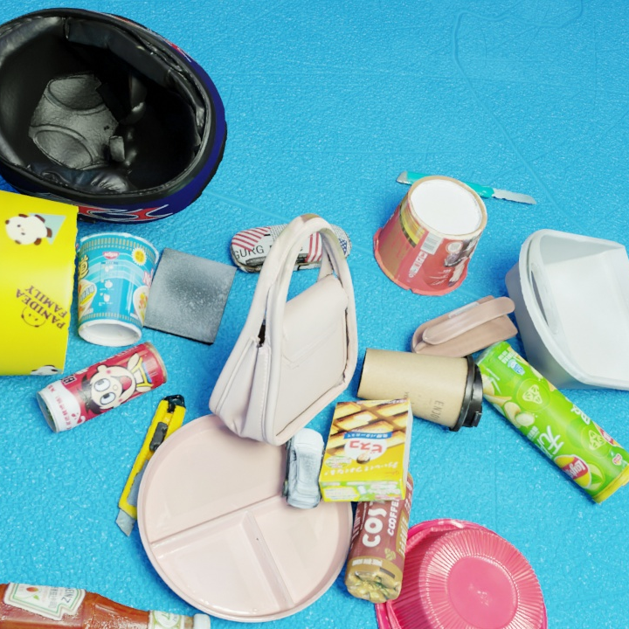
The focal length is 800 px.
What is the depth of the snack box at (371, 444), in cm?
87.4
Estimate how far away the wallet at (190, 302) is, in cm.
99.0
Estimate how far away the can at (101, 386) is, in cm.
87.9
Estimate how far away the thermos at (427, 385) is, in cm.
95.1
